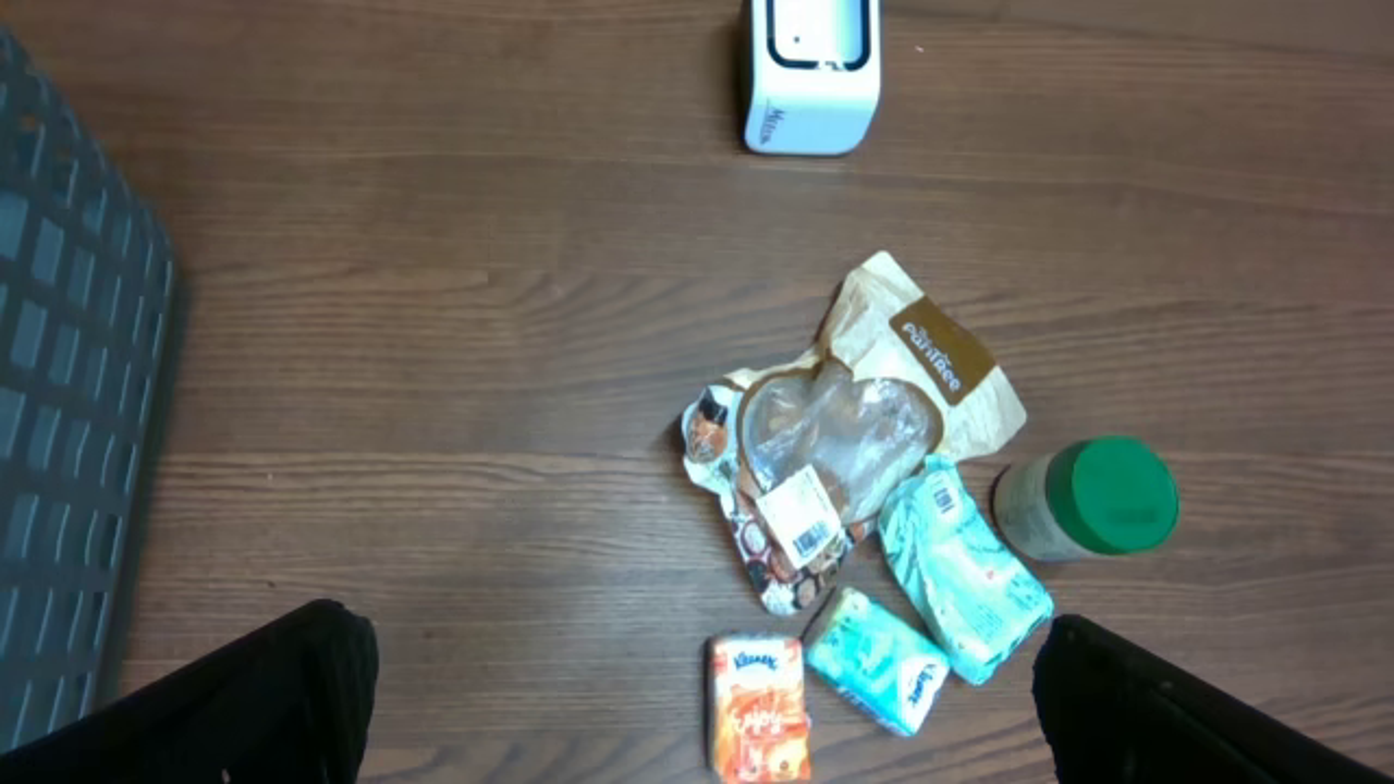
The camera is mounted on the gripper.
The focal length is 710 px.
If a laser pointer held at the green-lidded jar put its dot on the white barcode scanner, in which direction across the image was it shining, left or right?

Left

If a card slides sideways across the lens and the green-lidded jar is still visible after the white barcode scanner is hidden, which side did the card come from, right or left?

Left

